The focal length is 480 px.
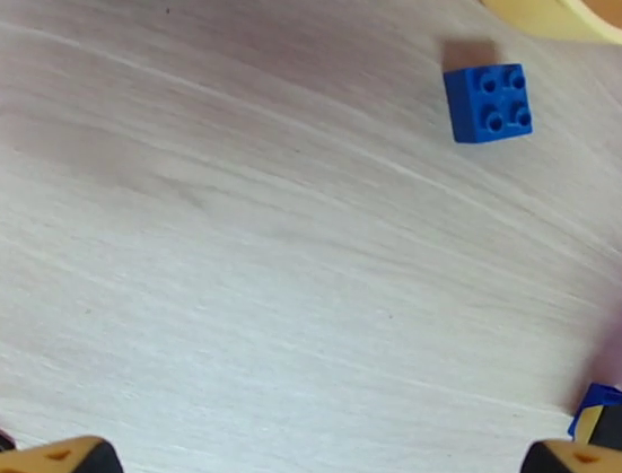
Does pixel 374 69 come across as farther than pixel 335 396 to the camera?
No

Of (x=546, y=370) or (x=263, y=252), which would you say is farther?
(x=546, y=370)

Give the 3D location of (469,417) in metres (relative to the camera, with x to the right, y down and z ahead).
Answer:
(0.085, 0.097, 0.232)

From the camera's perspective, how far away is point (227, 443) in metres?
0.20

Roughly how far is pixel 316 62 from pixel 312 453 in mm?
176

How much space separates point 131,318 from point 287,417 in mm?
82

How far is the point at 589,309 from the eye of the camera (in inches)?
9.55

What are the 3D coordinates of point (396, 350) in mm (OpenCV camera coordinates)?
(39, 52, 212)

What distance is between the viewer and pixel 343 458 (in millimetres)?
217

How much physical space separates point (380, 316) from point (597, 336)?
156mm

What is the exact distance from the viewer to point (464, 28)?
0.19 metres

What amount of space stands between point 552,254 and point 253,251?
6.10 inches

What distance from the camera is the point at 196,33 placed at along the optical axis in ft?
0.55

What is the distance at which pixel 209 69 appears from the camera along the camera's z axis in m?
0.17

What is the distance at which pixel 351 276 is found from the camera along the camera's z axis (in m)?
0.20

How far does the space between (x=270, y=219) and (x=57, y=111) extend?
0.10m

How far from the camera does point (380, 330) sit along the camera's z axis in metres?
0.21

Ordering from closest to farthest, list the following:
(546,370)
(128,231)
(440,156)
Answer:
(128,231)
(440,156)
(546,370)

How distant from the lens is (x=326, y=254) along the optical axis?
0.20m

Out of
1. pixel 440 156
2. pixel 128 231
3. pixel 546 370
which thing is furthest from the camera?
pixel 546 370

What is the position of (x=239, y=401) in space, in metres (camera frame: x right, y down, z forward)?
(-0.031, 0.072, 0.197)

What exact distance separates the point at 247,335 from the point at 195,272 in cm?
3.4
